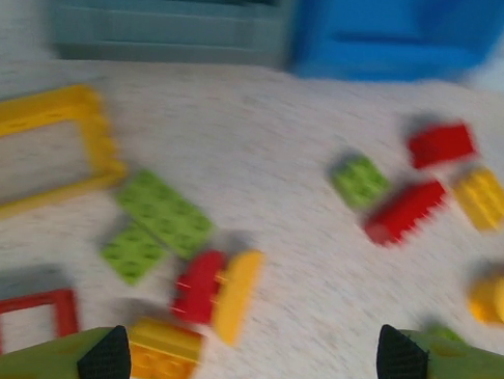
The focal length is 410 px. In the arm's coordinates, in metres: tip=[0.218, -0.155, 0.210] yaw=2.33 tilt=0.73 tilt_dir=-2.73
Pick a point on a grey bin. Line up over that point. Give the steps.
Grey bin: pixel (137, 6)
Where the gripper would land: (177, 307)
Offset right in the picture ≈ -0.036 m
Offset up in the picture ≈ 0.180 m
Picture right, in the arm's axes = (cos(yaw), sin(yaw)) = (cos(2.33), sin(2.33)) = (-0.688, 0.725)
Picture up, in the arm's axes = (-sin(yaw), cos(yaw)) = (-0.725, -0.688)
Move = offset right × picture right + offset up × picture up = -0.036 × (-0.688, 0.725) + 0.180 × (-0.725, -0.688) = (-0.106, -0.150) m
Goal = tip + move = (0.218, -0.155) + (-0.106, -0.150) = (0.112, -0.305) m
Distance to move = √((-0.106)² + (-0.150)²) = 0.184 m
Already lined up (within 0.02 m)? 0.184 ≥ 0.02, so no
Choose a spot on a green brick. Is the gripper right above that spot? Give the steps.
Green brick: pixel (150, 201)
Where the gripper would land: (177, 307)
Offset right in the picture ≈ -0.019 m
Offset up in the picture ≈ 0.068 m
Picture right, in the arm's axes = (cos(yaw), sin(yaw)) = (cos(2.33), sin(2.33)) = (-0.688, 0.725)
Picture up, in the arm's axes = (-sin(yaw), cos(yaw)) = (-0.725, -0.688)
Move = offset right × picture right + offset up × picture up = -0.019 × (-0.688, 0.725) + 0.068 × (-0.725, -0.688) = (-0.036, -0.061) m
Goal = tip + move = (0.218, -0.155) + (-0.036, -0.061) = (0.182, -0.216) m
Distance to move = √((-0.036)² + (-0.061)²) = 0.071 m
Lined up (within 0.02 m)? 0.071 ≥ 0.02, so no
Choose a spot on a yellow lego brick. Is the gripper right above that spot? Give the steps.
Yellow lego brick: pixel (482, 198)
Where the gripper would land: (177, 307)
Offset right in the picture ≈ 0.248 m
Offset up in the picture ≈ 0.086 m
Picture right, in the arm's axes = (cos(yaw), sin(yaw)) = (cos(2.33), sin(2.33)) = (-0.688, 0.725)
Picture up, in the arm's axes = (-sin(yaw), cos(yaw)) = (-0.725, -0.688)
Move = offset right × picture right + offset up × picture up = 0.248 × (-0.688, 0.725) + 0.086 × (-0.725, -0.688) = (-0.233, 0.121) m
Goal = tip + move = (0.218, -0.155) + (-0.233, 0.121) = (-0.015, -0.034) m
Distance to move = √((-0.233)² + 0.121²) = 0.263 m
Lined up (within 0.02 m)? 0.263 ≥ 0.02, so no
